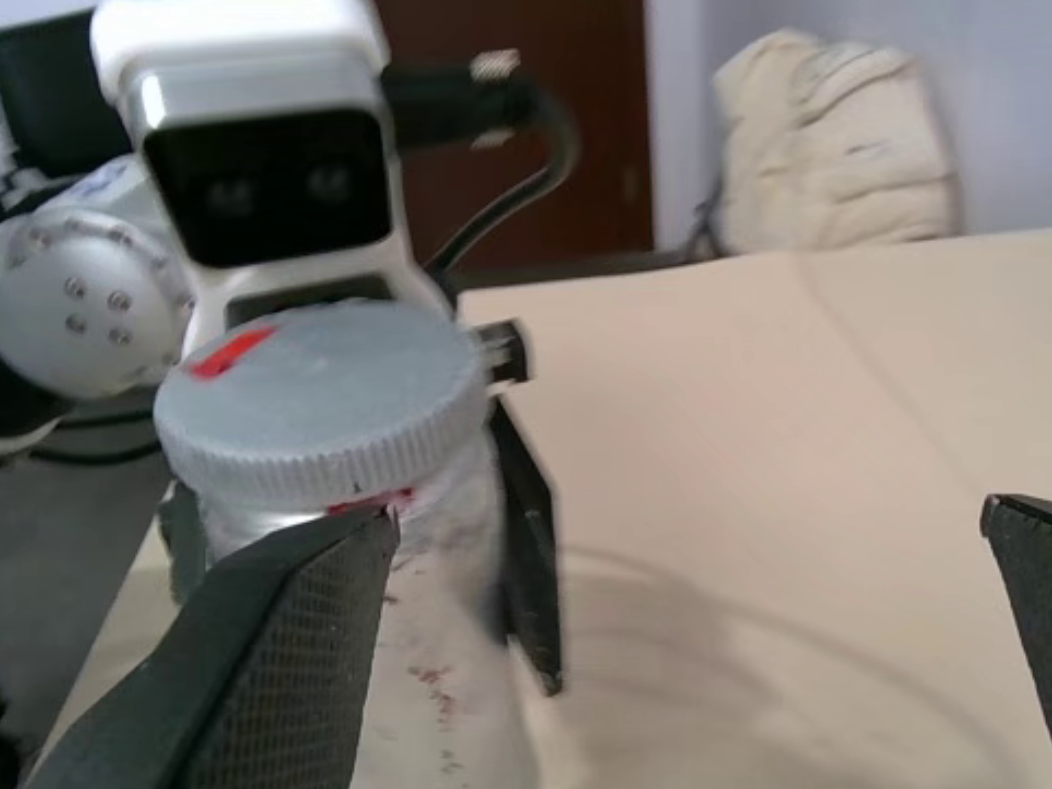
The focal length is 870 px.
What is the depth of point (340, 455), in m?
0.121
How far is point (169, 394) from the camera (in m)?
0.140
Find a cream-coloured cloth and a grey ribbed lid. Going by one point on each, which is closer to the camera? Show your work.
Cream-coloured cloth: pixel (834, 147), depth ≈ 100.5 cm
Grey ribbed lid: pixel (324, 405), depth ≈ 13.3 cm
Depths: 13.3 < 100.5
Closer to the camera: grey ribbed lid
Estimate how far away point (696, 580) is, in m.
0.376
